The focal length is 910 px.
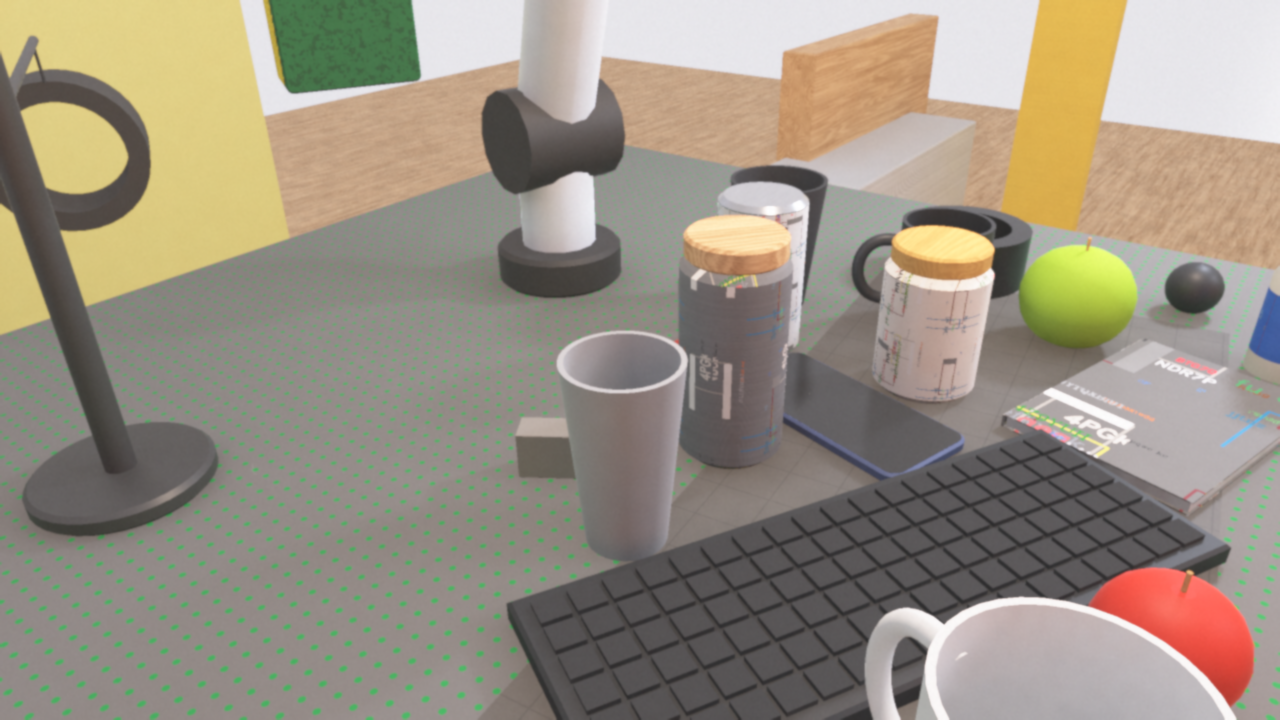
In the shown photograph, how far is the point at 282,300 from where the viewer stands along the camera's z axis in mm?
808

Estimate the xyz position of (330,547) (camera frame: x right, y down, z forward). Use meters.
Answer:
(-0.174, 0.105, 0.511)

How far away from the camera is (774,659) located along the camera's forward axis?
0.41 metres

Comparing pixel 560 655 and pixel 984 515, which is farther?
pixel 984 515

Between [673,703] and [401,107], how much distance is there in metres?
5.04

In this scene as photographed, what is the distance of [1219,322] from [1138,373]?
0.15 metres

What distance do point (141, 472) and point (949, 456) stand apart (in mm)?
499

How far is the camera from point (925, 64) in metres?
2.76

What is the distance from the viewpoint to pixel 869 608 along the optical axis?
44.0cm

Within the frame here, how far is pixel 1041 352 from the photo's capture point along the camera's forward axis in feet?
2.30

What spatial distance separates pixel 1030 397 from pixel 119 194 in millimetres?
662

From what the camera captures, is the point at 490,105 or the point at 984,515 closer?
the point at 984,515

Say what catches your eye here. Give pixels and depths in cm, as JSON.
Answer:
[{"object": "phone", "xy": [862, 421], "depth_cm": 60.4}, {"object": "keyboard", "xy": [833, 581], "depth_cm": 45.7}]

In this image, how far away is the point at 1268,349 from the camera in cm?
65.3

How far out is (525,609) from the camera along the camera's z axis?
44.6 centimetres

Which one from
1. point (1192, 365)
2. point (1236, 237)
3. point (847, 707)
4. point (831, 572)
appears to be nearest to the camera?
point (847, 707)

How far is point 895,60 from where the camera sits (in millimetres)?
2574

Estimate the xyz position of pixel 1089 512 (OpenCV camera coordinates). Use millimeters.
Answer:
(247, 84, 502)
